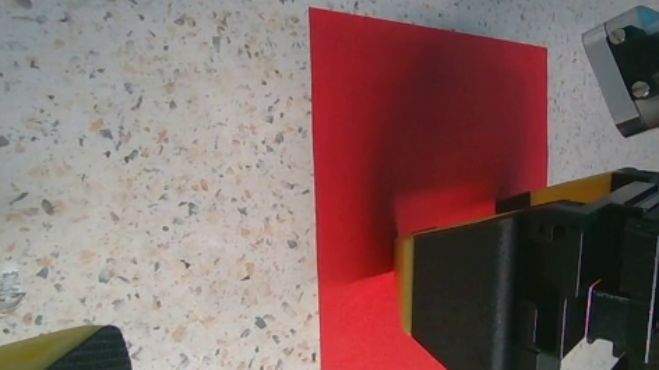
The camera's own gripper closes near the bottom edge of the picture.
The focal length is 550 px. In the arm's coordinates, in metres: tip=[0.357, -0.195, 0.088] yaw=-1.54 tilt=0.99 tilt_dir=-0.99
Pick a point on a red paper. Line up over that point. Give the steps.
Red paper: at (429, 115)
Spot straight below the gripper: (152, 282)
Error right in the picture ~ 0.126 m
Error up in the picture ~ 0.049 m
Picture right, in the arm's axes = (cos(yaw), sin(yaw)) = (cos(-1.54), sin(-1.54)) = (0.031, -1.000)
Picture up, in the arm's axes = (-sin(yaw), cos(yaw)) = (1.000, 0.031)
Move = error right * picture right + error up * picture up = 0.126 * (0.031, -1.000) + 0.049 * (1.000, 0.031) = (0.053, -0.124) m
New position = tip + move = (0.357, -0.195) + (0.053, -0.124) = (0.410, -0.319) m
Length of the move = sqrt(0.053**2 + (-0.124)**2) = 0.135 m
Lined up already (within 0.02 m)? 0.135 >= 0.02, so no
